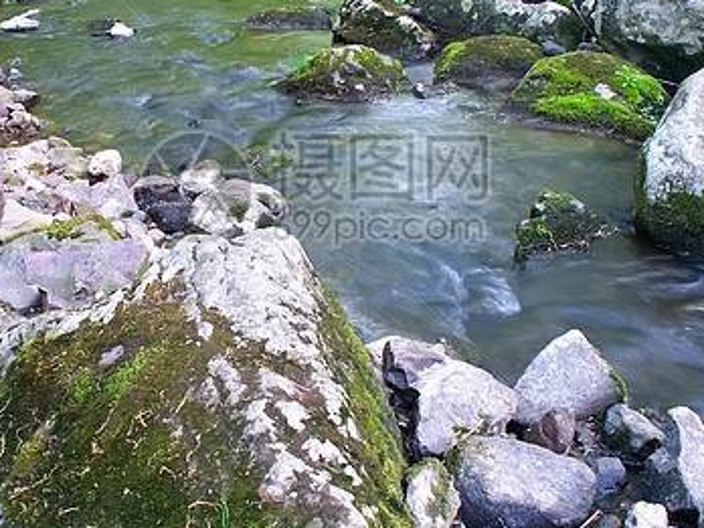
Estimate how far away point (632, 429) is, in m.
3.61
